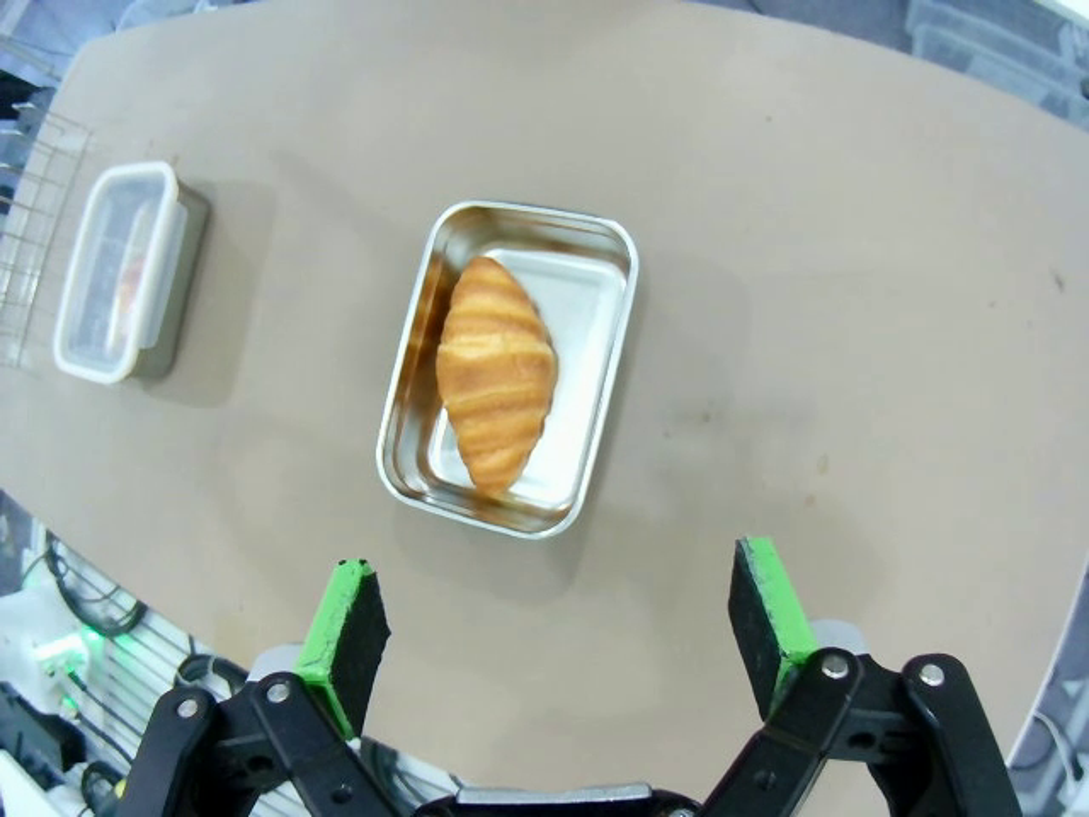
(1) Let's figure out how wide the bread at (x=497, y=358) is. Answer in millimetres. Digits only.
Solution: 71
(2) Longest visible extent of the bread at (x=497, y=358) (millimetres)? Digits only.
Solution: 122
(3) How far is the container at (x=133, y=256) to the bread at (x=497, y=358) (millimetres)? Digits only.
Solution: 413
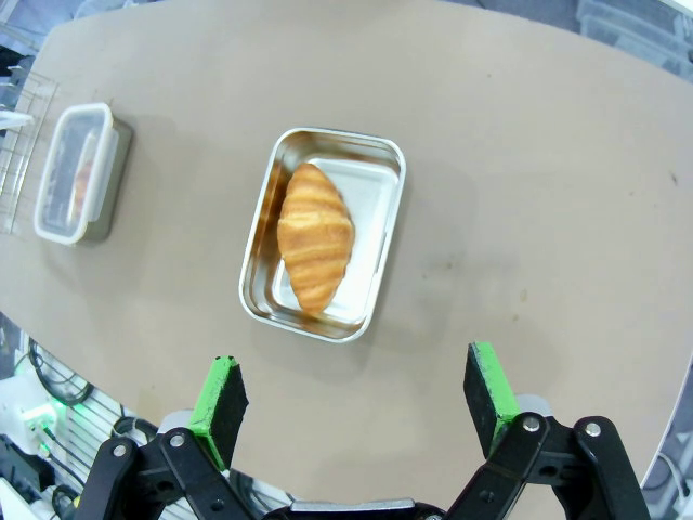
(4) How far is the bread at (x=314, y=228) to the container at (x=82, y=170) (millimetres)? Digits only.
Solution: 409
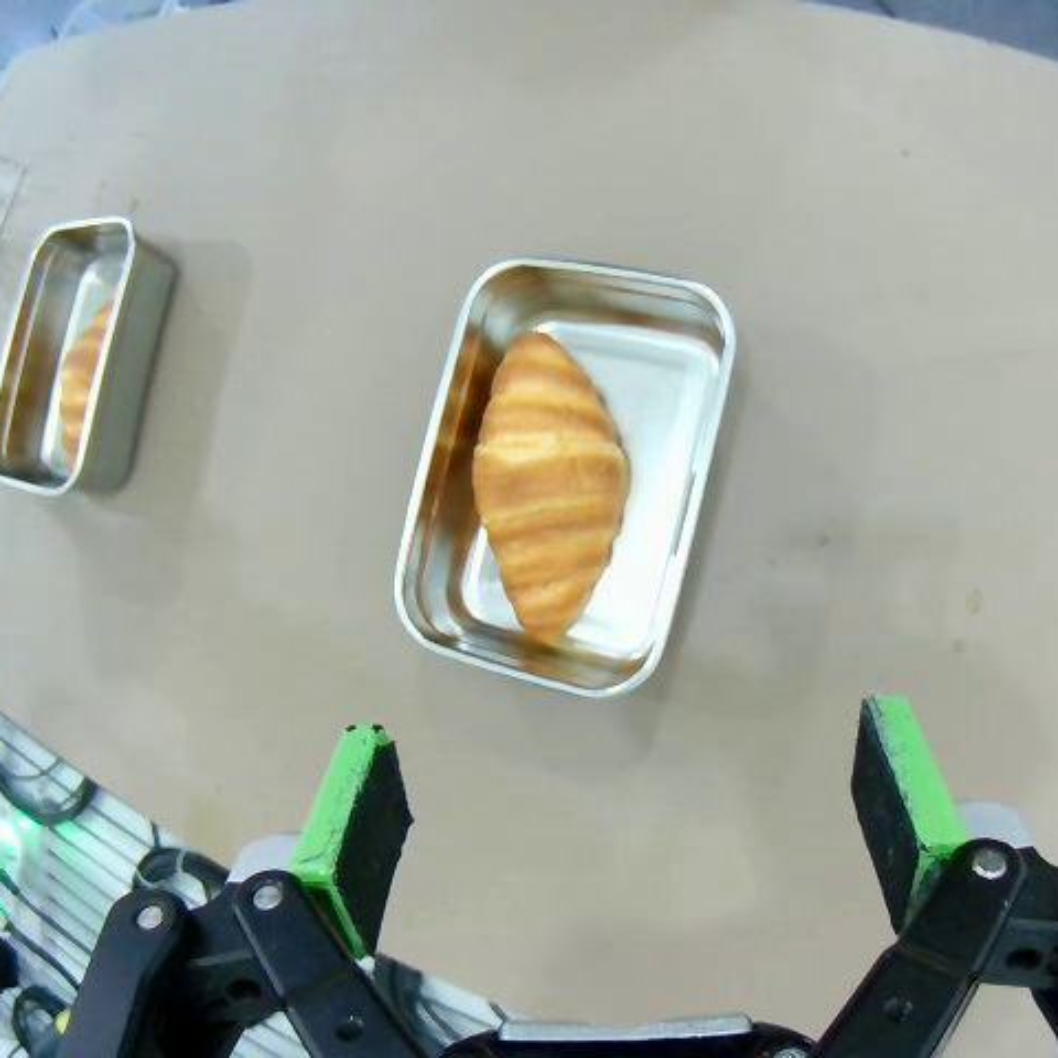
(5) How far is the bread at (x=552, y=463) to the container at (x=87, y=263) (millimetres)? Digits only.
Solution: 424
